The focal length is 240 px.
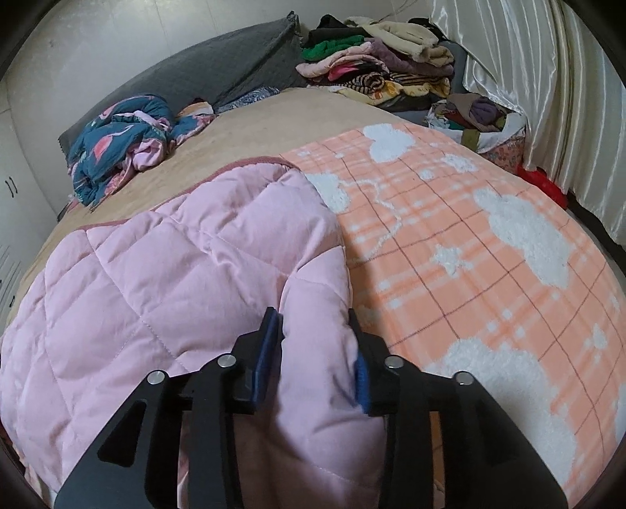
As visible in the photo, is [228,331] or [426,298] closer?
[228,331]

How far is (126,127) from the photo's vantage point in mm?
712

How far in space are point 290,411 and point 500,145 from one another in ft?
4.12

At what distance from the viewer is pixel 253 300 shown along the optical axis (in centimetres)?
12.5

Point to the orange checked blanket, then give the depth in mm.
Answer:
[469, 254], 180 mm

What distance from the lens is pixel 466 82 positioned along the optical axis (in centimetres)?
91.3

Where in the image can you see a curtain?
[528,78]

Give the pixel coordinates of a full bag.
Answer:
(481, 117)

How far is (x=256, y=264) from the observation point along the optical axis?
0.441ft

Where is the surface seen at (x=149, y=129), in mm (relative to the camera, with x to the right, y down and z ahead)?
(-649, -507, 695)

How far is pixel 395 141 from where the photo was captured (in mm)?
370

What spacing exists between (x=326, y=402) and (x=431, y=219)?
20.8cm

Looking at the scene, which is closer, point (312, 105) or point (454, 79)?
point (312, 105)

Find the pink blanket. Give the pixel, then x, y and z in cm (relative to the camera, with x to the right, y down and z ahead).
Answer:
[176, 274], at (-8.2, 1.0, 12.8)

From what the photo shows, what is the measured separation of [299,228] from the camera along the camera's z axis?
0.462 feet

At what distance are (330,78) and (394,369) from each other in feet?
4.74

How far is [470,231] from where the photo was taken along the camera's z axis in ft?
0.65

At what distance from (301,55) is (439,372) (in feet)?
6.09

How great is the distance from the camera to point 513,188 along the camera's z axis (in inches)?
8.66

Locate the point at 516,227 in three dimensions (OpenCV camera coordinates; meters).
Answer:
(0.212, -0.031, 0.181)

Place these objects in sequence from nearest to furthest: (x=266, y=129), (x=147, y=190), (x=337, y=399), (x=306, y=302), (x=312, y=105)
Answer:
(x=337, y=399), (x=306, y=302), (x=147, y=190), (x=266, y=129), (x=312, y=105)
